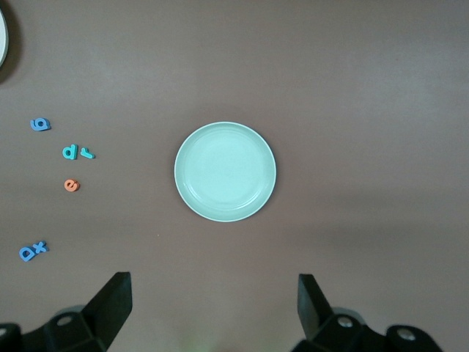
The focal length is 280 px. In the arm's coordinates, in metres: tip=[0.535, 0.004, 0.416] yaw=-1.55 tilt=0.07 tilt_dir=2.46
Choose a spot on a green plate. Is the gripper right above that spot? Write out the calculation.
Green plate: pixel (225, 171)
Where the gripper would land: (237, 172)
Gap right in the image ≈ -0.025 m
Gap up in the image ≈ 0.002 m
Image right, in the arm's axes = (cos(yaw), sin(yaw)) = (cos(-1.55), sin(-1.55)) = (0.021, -1.000)
Image up, in the arm's axes = (-sin(yaw), cos(yaw)) = (1.000, 0.021)
Move = gap right × image right + gap up × image up = -0.025 × (0.021, -1.000) + 0.002 × (1.000, 0.021) = (0.001, 0.025) m
Goal = tip + move = (0.535, 0.004) + (0.001, 0.025) = (0.536, 0.029) m
Length of the move = √(0.001² + 0.025²) = 0.025 m
Lined up (within 0.02 m)? 0.025 ≥ 0.02, so no
